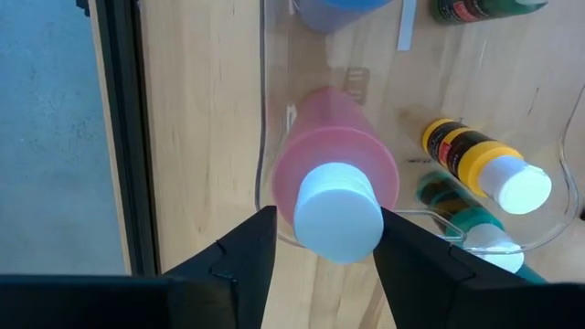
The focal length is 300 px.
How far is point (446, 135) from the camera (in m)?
0.213
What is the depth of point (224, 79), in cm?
23.4
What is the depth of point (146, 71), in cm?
23.2
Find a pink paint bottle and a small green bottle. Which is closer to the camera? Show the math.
Pink paint bottle: at (335, 173), depth ≈ 9.5 cm
Small green bottle: at (455, 16), depth ≈ 18.8 cm
Comparison: 9.5 < 18.8
Closer to the camera: pink paint bottle
